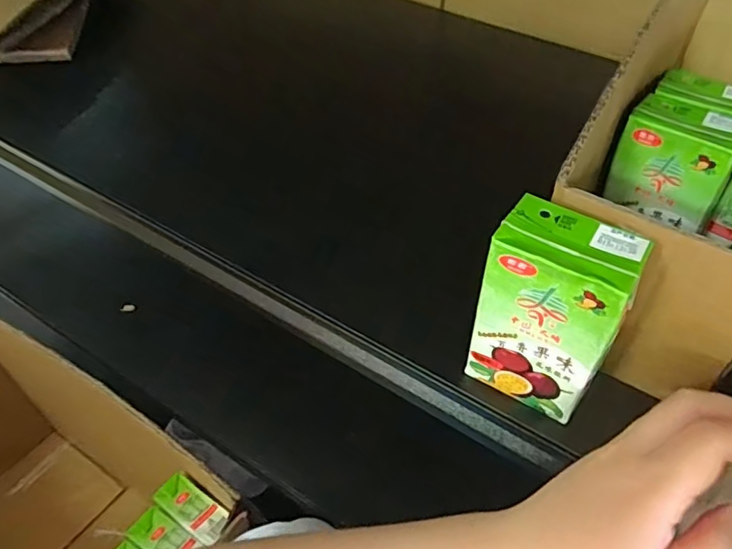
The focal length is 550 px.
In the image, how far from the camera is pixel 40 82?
2.047 feet

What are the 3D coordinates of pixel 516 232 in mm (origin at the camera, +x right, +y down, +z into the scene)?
(69, -19, 245)

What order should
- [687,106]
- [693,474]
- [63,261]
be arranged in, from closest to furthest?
1. [693,474]
2. [687,106]
3. [63,261]

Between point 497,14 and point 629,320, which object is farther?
point 497,14

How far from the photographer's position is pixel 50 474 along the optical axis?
3.808ft

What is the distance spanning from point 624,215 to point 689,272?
39mm

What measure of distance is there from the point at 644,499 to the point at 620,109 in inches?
8.84

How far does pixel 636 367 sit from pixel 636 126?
14.6cm

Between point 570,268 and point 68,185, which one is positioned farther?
point 68,185

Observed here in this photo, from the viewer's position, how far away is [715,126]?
313 millimetres

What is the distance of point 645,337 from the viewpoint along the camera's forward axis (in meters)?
0.281

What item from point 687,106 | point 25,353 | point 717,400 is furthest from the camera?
point 25,353

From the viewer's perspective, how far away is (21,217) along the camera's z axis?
113.5cm

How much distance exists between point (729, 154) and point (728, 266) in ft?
0.342

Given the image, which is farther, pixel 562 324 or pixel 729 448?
pixel 562 324

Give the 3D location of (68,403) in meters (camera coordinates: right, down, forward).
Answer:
(-0.607, 0.266, 1.201)

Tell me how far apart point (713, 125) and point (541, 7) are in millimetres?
473

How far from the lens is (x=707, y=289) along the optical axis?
0.239 meters

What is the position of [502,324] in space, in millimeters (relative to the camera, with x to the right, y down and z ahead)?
(69, 25, 273)

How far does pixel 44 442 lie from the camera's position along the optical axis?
3.861 ft

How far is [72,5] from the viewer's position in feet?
2.029

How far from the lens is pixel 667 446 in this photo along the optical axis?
213 mm

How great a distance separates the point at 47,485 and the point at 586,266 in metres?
1.245
